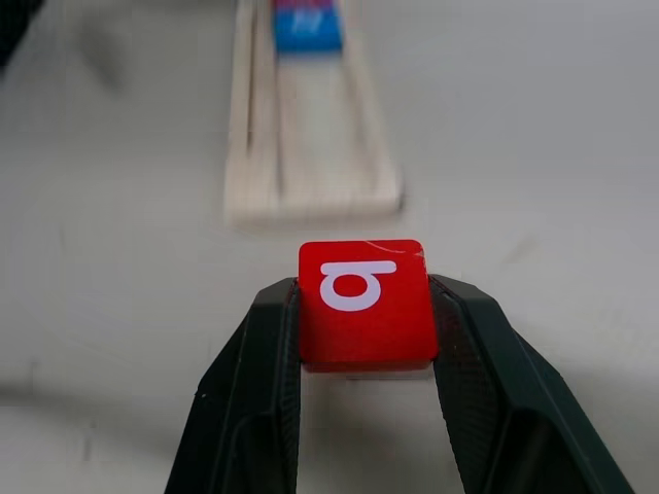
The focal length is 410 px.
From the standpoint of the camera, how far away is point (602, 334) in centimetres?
10.9

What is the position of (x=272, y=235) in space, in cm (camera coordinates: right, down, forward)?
(-1.6, -0.4, 12.9)

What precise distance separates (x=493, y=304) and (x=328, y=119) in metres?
0.10

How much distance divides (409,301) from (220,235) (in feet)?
0.22

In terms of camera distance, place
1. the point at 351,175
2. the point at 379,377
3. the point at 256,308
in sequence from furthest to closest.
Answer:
the point at 351,175 → the point at 379,377 → the point at 256,308

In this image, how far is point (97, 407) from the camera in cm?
10.0

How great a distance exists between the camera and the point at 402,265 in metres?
0.10

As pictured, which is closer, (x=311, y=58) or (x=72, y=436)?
(x=72, y=436)

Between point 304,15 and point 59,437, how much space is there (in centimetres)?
18.6

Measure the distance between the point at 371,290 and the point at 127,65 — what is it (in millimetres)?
163

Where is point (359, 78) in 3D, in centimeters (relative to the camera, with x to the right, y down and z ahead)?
(1.5, -7.1, 17.0)

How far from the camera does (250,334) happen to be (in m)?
0.07

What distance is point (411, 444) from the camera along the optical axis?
0.09 metres

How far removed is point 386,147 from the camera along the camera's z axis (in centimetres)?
15.0

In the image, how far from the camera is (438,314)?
3.44 inches

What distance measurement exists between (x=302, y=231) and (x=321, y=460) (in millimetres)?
66

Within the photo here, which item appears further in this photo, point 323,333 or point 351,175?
point 351,175

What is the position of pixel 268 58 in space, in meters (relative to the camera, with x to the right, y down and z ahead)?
(-0.024, -0.082, 0.176)

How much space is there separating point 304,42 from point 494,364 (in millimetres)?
165

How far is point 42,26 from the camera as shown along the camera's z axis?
20.1 cm

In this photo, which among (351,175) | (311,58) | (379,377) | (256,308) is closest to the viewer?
(256,308)

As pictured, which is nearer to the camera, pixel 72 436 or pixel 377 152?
pixel 72 436

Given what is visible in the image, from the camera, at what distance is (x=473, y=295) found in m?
0.08
